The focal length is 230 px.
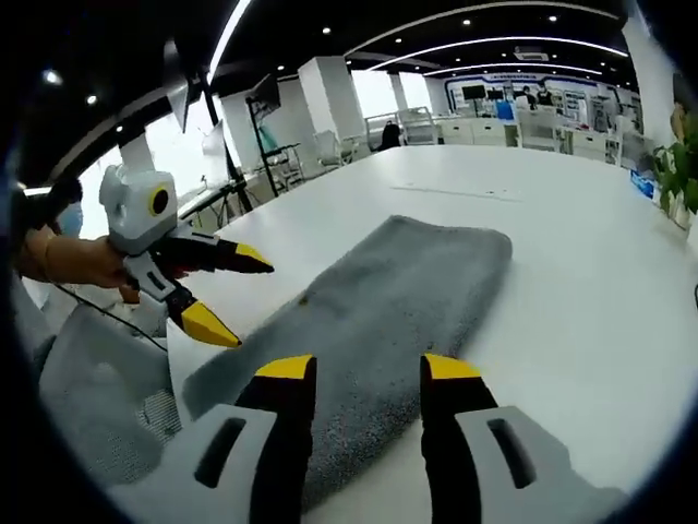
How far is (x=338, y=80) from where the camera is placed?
3.63m

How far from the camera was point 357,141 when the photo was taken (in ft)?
11.39

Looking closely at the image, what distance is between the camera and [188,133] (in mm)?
3008

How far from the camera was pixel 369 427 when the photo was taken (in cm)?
12.3

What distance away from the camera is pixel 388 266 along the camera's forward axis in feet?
0.88

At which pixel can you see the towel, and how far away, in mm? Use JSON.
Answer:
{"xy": [404, 290], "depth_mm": 231}

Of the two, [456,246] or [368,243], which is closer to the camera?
[456,246]

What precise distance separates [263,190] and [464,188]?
2228mm

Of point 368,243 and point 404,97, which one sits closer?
point 368,243

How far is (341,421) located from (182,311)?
141 mm

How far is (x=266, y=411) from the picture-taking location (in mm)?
58

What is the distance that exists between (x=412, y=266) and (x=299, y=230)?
27.7cm

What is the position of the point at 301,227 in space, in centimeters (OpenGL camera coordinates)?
(-12.2, 5.5, -46.4)

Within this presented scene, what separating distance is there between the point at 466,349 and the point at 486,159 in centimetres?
65.7

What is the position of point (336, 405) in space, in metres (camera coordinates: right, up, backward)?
(-0.018, -0.113, -0.144)

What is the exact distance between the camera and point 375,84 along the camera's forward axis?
4755 mm

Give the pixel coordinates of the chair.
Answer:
[98, 370]

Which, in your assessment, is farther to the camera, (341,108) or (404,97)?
(404,97)

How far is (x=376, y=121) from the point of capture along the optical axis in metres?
2.86
